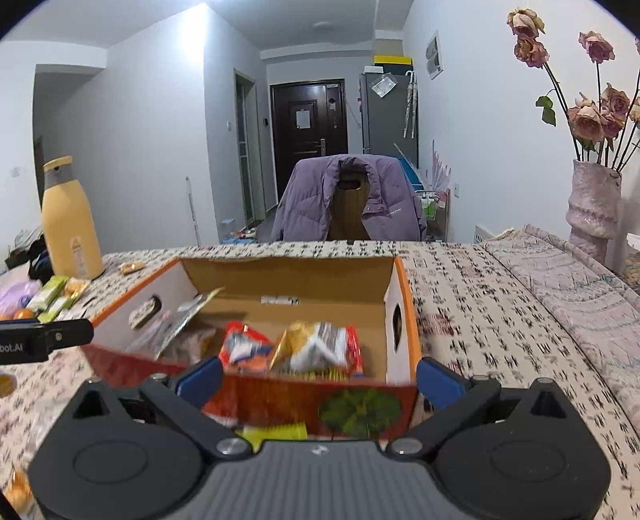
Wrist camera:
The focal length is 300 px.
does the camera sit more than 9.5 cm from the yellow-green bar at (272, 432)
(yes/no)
yes
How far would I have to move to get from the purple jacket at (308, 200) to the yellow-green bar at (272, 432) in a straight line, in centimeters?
about 103.9 cm
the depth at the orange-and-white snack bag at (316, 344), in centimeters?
about 22.2 cm
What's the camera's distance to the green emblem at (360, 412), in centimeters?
about 19.1 cm
